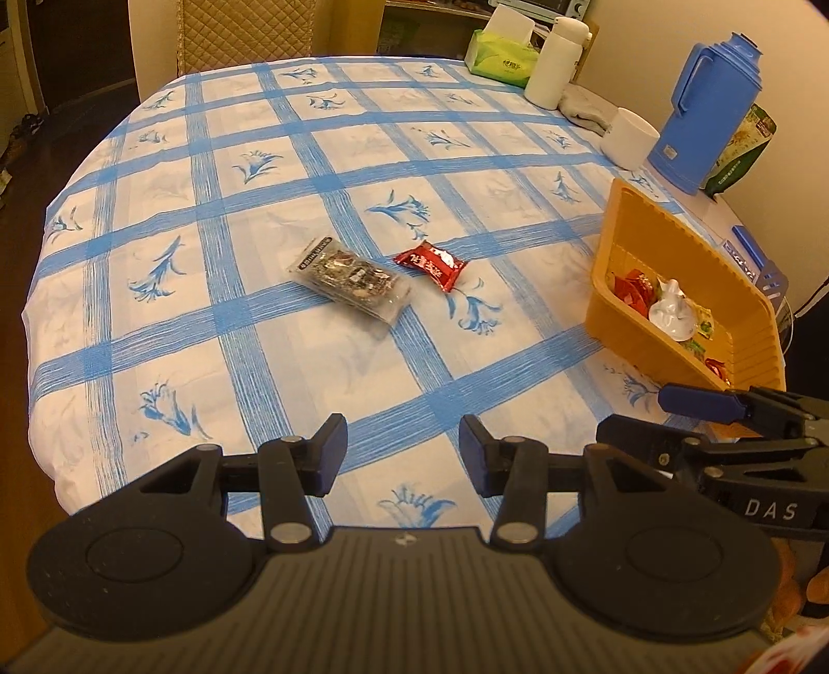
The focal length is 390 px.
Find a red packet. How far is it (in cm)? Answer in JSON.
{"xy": [441, 265], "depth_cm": 30.0}
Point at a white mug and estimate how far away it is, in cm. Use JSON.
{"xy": [628, 141], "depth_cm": 48.3}
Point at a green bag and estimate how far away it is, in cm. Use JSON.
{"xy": [493, 57], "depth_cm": 57.8}
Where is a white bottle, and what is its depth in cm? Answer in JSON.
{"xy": [559, 55], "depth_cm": 49.9}
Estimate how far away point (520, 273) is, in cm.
33.0
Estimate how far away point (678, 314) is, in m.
0.304
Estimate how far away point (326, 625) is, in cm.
4.0
